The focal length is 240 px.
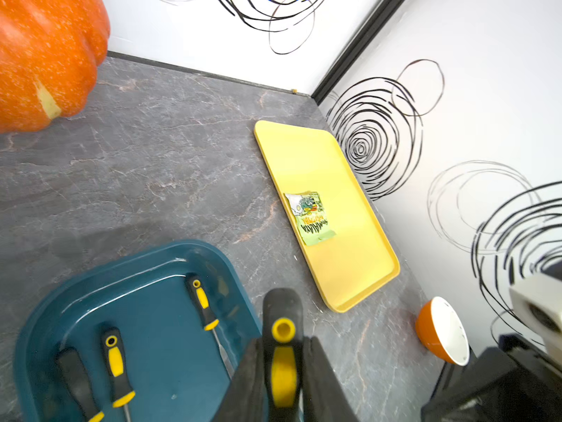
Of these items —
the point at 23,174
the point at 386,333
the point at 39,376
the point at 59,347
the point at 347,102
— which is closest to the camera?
the point at 39,376

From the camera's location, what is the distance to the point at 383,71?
635 millimetres

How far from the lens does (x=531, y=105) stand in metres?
0.454

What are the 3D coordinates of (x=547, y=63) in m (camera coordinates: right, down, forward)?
(0.489, -0.254, 0.433)

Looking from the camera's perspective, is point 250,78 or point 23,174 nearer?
point 23,174

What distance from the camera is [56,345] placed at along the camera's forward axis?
0.195m

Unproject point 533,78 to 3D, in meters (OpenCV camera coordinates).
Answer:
(0.480, -0.235, 0.448)

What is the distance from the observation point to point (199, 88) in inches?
17.87

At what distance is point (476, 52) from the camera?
1.639 ft

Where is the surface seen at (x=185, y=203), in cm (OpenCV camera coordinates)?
(-13.5, -1.0, 33.3)

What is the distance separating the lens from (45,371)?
174 millimetres

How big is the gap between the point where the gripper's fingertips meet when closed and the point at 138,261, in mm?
180

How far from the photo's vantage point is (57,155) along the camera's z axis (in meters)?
0.272

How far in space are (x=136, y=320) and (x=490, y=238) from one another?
0.685 m

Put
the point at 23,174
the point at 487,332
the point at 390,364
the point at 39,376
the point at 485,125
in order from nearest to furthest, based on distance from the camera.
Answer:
the point at 39,376, the point at 23,174, the point at 390,364, the point at 485,125, the point at 487,332

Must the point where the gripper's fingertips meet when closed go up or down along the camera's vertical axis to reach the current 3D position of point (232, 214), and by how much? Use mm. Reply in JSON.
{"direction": "up", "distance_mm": 46}

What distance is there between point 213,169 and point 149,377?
0.268m

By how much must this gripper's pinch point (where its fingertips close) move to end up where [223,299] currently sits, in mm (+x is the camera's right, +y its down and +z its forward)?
(-68, 45, 179)

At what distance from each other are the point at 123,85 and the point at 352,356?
0.534 meters

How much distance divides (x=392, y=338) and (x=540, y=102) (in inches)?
19.84

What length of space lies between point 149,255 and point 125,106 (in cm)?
24.6

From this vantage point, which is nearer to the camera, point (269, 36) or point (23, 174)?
point (23, 174)

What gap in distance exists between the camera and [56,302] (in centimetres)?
17.6

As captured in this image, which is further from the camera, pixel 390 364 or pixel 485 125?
pixel 485 125

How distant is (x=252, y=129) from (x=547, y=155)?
0.574 m

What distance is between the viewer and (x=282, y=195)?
432 mm

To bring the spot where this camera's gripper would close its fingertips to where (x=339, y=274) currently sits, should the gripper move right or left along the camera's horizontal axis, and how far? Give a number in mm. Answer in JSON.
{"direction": "right", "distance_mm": 109}
